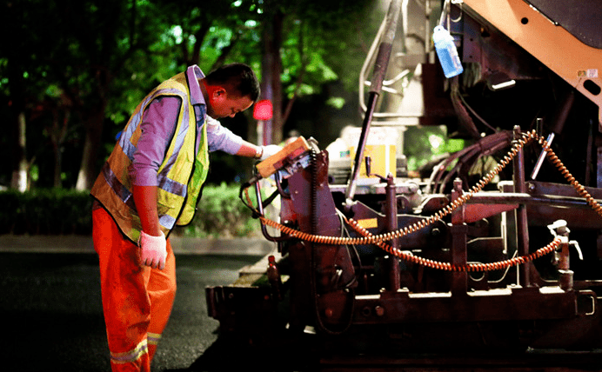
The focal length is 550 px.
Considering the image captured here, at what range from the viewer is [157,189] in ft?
9.57

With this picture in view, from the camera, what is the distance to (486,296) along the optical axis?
3.42m

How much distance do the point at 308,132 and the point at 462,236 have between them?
21296 millimetres

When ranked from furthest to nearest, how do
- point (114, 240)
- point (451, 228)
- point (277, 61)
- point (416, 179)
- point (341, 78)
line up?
1. point (341, 78)
2. point (277, 61)
3. point (416, 179)
4. point (451, 228)
5. point (114, 240)

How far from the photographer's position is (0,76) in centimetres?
1233

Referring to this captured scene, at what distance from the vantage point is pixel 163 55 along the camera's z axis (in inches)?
604

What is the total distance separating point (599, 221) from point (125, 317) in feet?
10.4

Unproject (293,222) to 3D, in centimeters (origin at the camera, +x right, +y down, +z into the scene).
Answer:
(-5, 25, 368)

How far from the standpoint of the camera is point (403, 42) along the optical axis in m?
6.40

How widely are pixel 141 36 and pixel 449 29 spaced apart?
11.7 meters

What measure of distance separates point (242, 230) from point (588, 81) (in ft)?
27.3

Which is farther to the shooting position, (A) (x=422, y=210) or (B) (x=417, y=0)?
(B) (x=417, y=0)

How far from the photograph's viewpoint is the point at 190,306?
19.4ft

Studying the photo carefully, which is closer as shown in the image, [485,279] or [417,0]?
[485,279]

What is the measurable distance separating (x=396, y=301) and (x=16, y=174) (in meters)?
14.5

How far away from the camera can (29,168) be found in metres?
28.6

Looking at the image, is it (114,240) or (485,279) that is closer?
(114,240)

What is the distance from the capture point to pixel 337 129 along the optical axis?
947 inches

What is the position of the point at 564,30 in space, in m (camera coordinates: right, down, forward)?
(1.82, -1.08, 3.76)

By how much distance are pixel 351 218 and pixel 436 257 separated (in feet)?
2.38

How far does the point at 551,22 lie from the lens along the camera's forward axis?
377 centimetres

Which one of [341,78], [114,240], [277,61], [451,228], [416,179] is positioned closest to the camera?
[114,240]

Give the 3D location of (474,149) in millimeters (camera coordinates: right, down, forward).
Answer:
(1370, -285, 4300)
